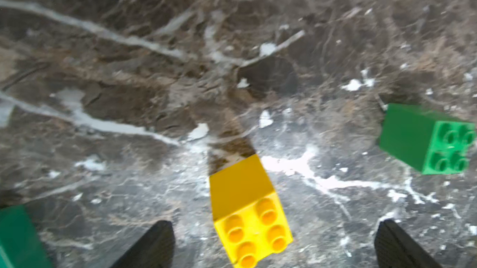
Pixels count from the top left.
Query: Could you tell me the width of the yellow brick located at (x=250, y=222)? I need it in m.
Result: 0.031
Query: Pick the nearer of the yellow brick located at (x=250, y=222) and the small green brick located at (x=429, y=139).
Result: yellow brick
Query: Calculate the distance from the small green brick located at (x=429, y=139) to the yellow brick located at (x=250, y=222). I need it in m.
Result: 0.111
